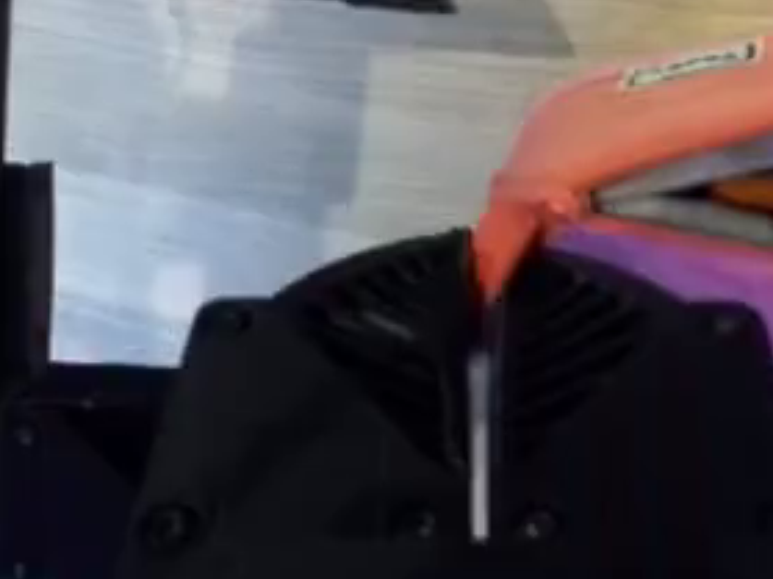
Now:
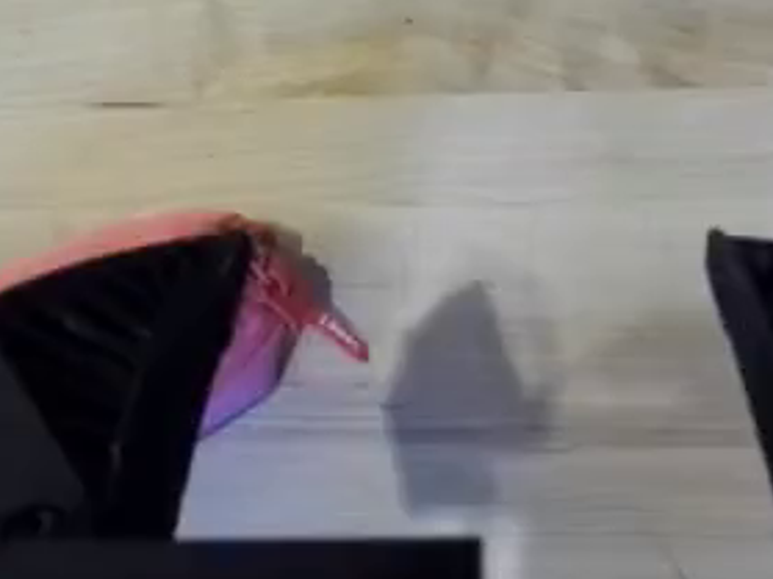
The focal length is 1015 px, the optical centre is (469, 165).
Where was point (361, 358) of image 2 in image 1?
out of view
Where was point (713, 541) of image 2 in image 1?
out of view
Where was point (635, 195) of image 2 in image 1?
out of view
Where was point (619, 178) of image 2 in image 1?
out of view
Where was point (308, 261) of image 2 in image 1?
out of view
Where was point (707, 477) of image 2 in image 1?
out of view
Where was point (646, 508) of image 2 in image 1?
out of view
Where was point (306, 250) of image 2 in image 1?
out of view
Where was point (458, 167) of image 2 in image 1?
out of view
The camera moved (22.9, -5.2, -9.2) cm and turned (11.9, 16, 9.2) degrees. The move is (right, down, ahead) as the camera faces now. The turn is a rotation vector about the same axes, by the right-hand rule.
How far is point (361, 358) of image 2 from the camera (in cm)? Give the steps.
Same point in image 1: out of view, so can't triangulate
Depth by eye ~ 39.0 cm
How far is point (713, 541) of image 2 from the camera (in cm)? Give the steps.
Same point in image 1: out of view, so can't triangulate
Depth by eye ~ 36.3 cm
